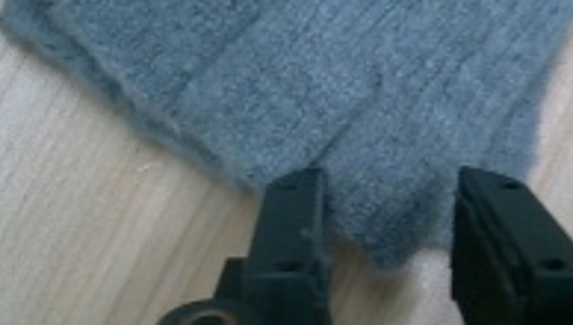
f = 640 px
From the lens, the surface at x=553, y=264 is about 7.3 cm away.
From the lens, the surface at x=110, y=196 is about 11.1 cm away.
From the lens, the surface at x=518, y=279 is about 7.3 cm away.
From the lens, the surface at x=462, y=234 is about 9.5 cm away.
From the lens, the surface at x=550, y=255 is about 7.4 cm away.
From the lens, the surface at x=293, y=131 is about 10.2 cm away.
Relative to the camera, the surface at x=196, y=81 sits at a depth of 11.1 cm.
